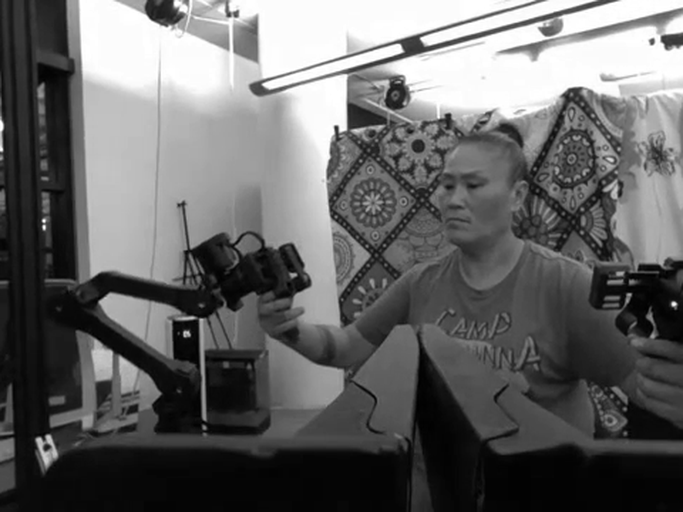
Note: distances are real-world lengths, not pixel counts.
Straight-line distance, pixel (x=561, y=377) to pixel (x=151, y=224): 310 cm.
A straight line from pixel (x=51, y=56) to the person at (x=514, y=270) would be 319 cm long.
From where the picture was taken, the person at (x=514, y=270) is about 92 cm away.
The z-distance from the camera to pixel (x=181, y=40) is 341 cm.
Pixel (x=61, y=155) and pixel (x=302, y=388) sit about 226 cm from each other.
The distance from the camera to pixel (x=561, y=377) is 83 cm.
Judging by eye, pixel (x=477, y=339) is 88 cm from the camera.
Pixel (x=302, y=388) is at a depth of 335 cm.
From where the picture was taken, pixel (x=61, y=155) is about 317 cm away.
